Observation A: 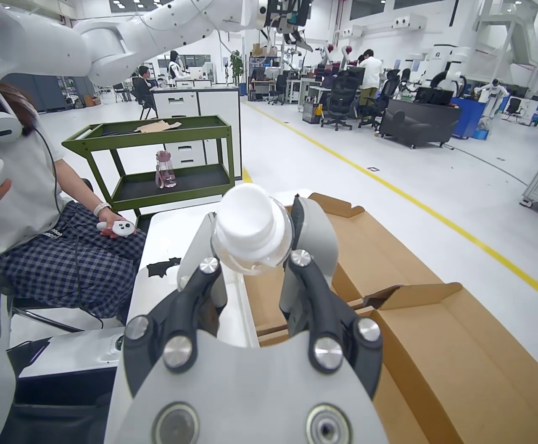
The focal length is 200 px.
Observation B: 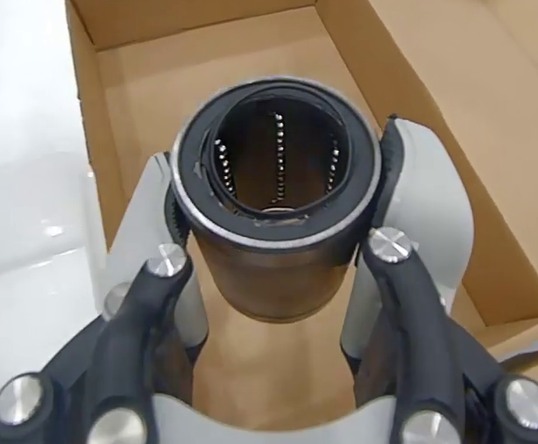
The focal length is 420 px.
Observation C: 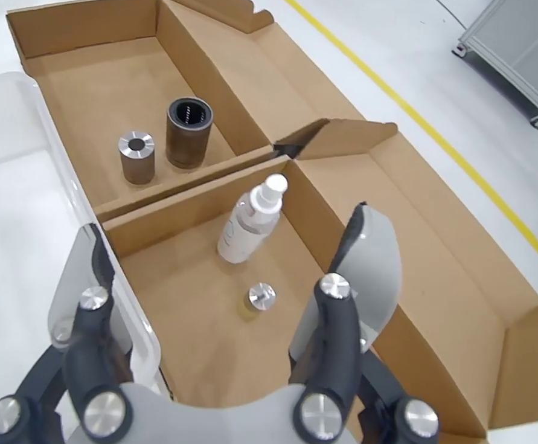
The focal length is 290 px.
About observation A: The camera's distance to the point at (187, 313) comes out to 7 cm.
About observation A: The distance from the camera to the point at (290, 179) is 222 cm.
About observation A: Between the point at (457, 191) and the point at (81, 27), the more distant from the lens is the point at (457, 191).
